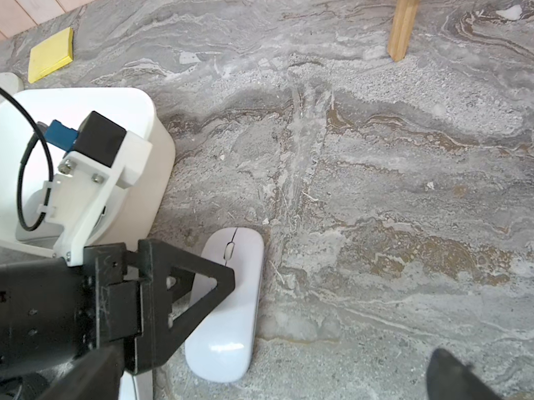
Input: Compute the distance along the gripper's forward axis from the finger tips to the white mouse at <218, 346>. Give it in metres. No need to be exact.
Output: about 0.12m
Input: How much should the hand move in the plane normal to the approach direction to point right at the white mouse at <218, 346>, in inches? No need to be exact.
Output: 2in to the left, 6in down
